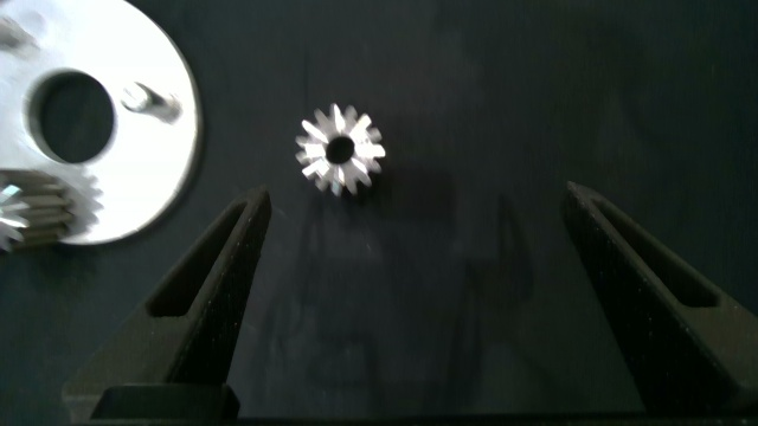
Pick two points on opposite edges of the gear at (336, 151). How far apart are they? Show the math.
Real size: about 4.0 cm
Edges: (303, 171), (375, 129)
Size in pixels = sqrt((375 - 303)^2 + (171 - 129)^2) = 83 px
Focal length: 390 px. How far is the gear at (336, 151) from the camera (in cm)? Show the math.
Depth = focal length * real size / size in pixels = 390 * 4.0 / 83 = 18.8 cm
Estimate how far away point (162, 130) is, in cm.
20.6
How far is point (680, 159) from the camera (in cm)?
20.1
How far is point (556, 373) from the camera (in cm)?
21.4
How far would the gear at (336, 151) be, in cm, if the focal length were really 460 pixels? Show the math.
Depth = focal length * real size / size in pixels = 460 * 4.0 / 83 = 22.2 cm
